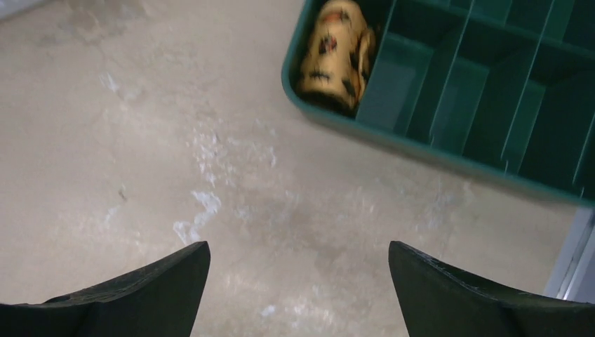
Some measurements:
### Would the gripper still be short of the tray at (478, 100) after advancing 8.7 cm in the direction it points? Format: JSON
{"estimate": true}

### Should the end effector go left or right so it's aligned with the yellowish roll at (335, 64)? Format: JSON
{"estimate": "right"}

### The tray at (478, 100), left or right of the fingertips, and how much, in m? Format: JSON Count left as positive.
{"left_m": -0.182}

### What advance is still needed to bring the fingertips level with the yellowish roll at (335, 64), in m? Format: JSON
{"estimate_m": 0.134}

